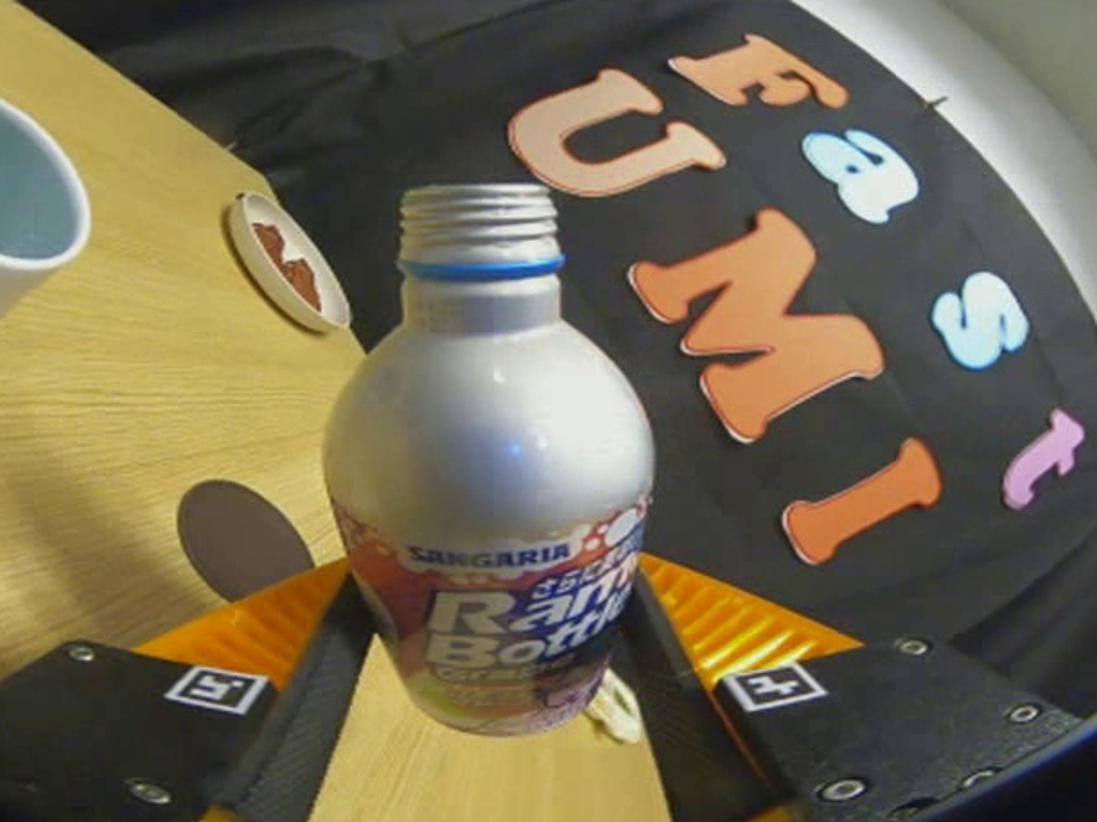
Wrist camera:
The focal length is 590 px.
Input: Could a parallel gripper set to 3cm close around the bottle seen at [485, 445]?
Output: no
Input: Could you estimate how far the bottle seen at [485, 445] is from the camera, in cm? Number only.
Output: 8.9
